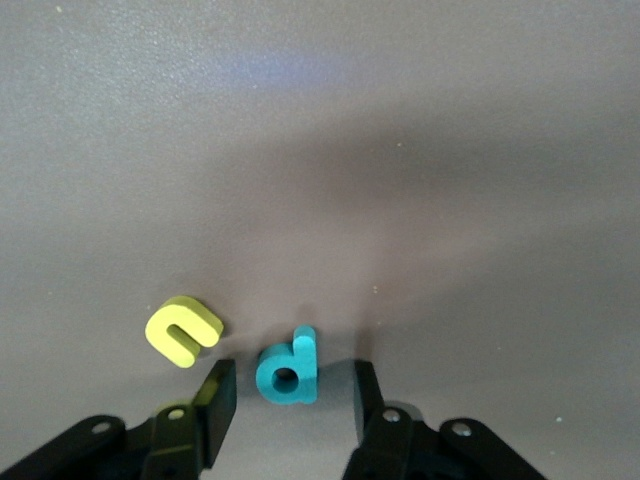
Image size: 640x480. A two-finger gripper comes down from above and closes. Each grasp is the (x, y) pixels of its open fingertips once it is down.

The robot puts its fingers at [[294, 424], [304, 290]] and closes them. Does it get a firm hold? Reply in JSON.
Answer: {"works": true}

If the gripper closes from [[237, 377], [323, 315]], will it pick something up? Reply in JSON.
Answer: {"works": true}

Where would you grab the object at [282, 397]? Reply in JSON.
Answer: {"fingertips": [[230, 360], [345, 361]]}

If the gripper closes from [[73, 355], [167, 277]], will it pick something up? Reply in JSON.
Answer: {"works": false, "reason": "slips"}

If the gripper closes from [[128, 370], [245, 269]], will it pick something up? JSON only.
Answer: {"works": true}

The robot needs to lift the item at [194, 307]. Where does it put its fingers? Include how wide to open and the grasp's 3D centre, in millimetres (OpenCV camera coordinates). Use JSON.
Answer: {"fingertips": [[149, 359], [223, 288]], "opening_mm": 46, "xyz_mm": [-54, 33, 151]}

